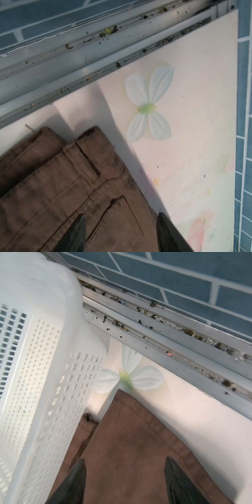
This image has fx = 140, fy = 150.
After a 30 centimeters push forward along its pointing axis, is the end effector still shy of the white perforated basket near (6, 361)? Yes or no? no
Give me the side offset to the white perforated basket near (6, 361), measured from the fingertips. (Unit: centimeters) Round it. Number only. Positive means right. -23
